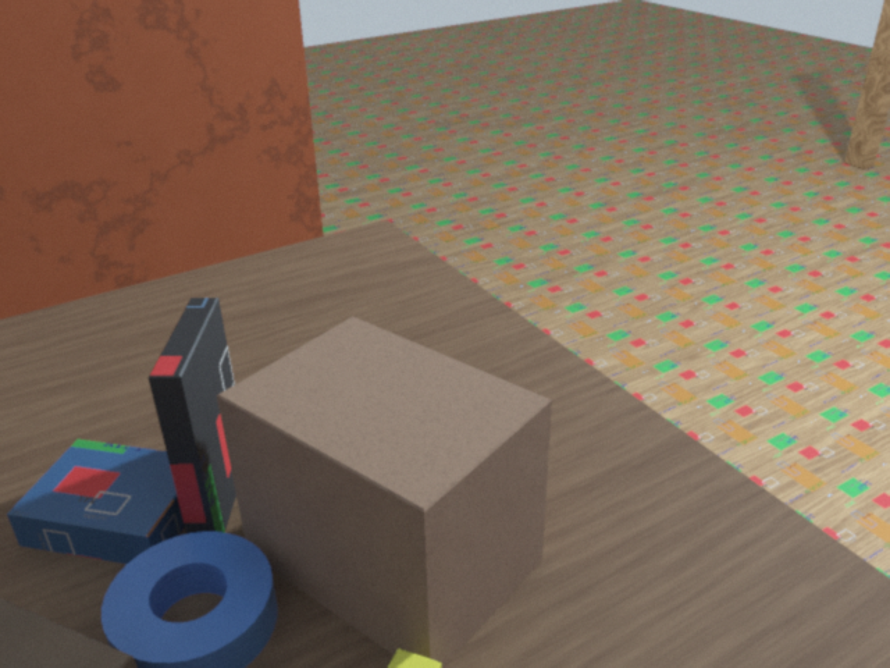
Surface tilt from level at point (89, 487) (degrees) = 0
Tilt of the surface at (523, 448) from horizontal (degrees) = 90
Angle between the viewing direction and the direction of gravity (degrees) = 58
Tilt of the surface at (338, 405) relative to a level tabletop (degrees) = 0
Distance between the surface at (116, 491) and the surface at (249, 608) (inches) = 4.0
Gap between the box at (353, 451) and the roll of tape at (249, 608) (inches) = 0.2
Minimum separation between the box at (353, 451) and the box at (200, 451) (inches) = 0.6
